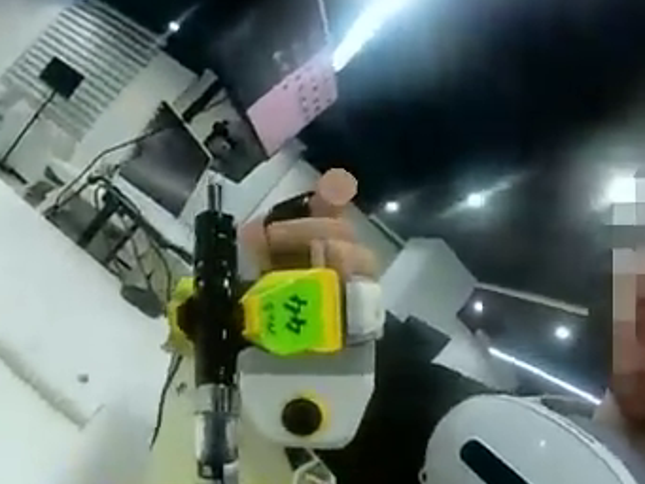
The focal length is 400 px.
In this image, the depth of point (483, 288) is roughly 450.0 centimetres.
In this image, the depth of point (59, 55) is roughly 388.5 centimetres.
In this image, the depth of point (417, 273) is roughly 427.4 centimetres.
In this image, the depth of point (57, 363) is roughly 28.7 centimetres.
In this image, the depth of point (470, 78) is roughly 248.4 centimetres.
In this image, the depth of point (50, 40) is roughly 379.0 centimetres.
